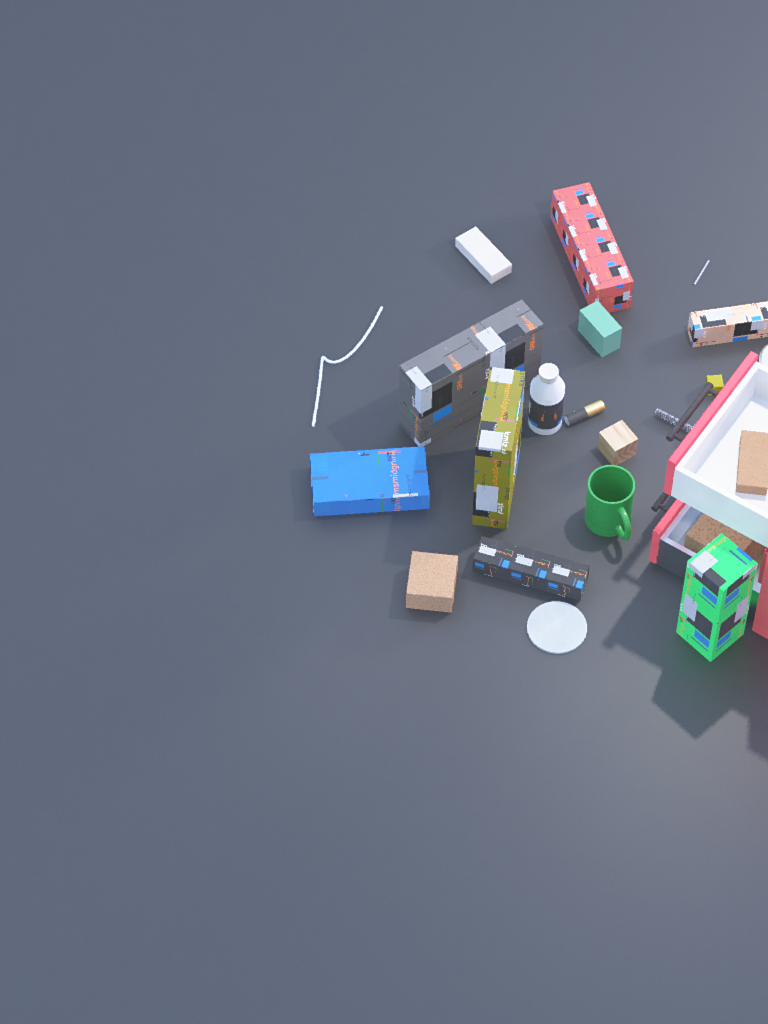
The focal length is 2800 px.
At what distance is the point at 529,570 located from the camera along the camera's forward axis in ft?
13.874

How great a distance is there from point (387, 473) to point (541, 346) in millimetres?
320

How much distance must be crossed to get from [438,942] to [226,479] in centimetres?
85.2

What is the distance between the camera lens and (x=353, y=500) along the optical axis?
429.8cm

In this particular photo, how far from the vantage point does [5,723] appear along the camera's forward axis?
4122 mm

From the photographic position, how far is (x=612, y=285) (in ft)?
14.742

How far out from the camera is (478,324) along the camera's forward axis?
4344 millimetres

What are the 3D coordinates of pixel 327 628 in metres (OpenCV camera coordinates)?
(-0.085, 0.175, 4.213)

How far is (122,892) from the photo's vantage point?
3968 millimetres

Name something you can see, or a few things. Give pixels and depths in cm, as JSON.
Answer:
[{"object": "bottle", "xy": [546, 401], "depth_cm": 433.9}]

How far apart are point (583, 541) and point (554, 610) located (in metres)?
0.137

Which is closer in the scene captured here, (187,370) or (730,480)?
(730,480)

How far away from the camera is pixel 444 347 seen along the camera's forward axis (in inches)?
170.06

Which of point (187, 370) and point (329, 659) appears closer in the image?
point (329, 659)

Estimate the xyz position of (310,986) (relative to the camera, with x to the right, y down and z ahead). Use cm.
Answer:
(-10.2, 65.8, 388.6)

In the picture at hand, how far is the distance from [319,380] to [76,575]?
51.8 cm

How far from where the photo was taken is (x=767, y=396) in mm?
4189
